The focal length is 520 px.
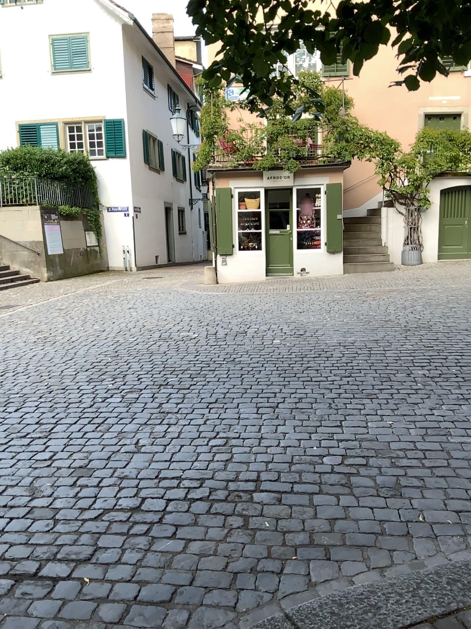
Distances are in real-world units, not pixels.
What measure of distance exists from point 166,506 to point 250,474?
604mm

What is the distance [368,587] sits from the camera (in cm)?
214

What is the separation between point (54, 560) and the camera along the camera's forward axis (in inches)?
100

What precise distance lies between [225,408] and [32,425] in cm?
161

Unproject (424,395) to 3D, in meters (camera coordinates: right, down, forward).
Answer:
(1.64, 0.72, 4.53)

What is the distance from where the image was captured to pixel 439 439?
3695 mm

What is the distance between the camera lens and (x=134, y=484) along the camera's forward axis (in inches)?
128

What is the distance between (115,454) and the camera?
12.1ft

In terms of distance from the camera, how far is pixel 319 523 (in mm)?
2768

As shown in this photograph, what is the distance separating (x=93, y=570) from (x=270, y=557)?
0.84m

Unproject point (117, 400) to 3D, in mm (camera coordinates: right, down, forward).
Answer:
(-1091, 806, 4789)

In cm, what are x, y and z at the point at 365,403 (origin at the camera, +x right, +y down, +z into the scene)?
(110, 77, 446)

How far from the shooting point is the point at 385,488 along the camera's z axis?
3.09 m

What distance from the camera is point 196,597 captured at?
225 cm

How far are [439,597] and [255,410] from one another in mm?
2476

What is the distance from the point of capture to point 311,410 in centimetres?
437
